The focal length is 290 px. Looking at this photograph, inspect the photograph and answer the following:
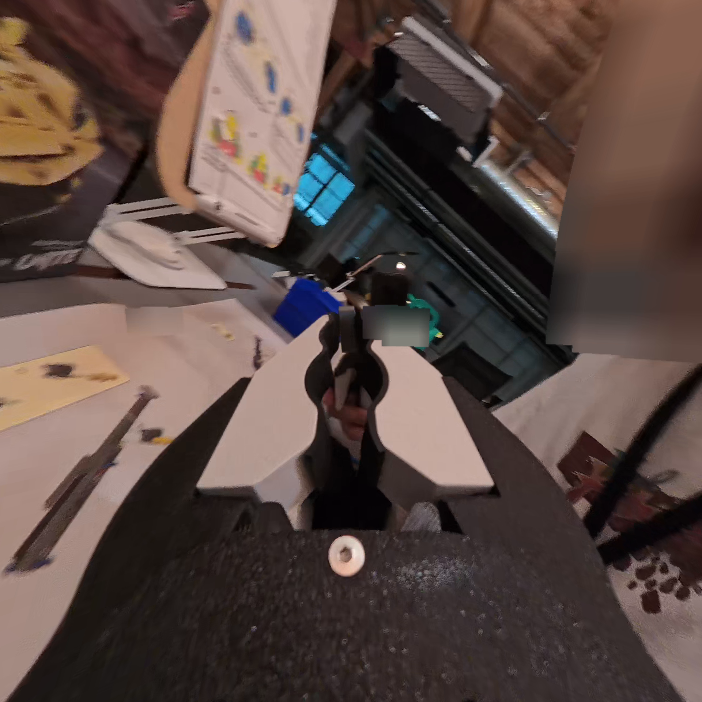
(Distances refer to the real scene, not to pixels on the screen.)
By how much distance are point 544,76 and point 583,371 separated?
3.95m

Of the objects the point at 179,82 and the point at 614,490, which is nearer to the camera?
the point at 614,490

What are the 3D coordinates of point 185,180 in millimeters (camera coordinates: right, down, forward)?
(-178, -184, 317)

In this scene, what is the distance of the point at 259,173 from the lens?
1.452 feet

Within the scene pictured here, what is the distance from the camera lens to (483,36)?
2948 millimetres

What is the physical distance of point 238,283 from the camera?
26.10 inches

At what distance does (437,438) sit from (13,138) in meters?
0.28

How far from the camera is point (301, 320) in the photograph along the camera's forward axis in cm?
62.5

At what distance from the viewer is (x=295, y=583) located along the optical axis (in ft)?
0.15

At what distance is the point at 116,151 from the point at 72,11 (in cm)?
9.5

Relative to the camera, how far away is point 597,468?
0.27 m

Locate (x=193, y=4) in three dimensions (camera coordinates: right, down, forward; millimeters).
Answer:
(-115, -254, 216)

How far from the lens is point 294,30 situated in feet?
1.35

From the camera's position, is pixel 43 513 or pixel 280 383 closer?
pixel 280 383

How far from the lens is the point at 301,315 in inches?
24.50

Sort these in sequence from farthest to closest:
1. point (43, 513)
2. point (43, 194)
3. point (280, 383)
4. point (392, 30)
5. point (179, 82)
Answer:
1. point (392, 30)
2. point (179, 82)
3. point (43, 194)
4. point (43, 513)
5. point (280, 383)

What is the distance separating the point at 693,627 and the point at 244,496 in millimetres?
308
